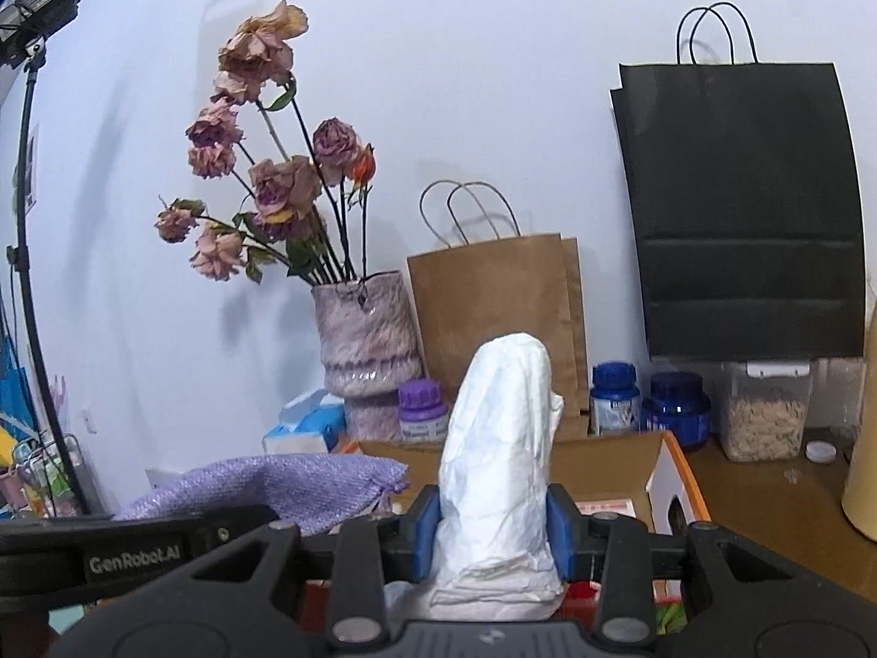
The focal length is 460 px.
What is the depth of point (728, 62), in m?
0.413
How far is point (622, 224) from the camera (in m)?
0.529
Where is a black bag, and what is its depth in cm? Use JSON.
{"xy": [739, 158], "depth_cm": 37.4}
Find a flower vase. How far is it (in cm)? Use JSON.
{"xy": [363, 319], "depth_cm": 53.5}
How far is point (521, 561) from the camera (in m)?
0.105
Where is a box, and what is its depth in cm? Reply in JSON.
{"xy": [647, 469], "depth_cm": 43.2}
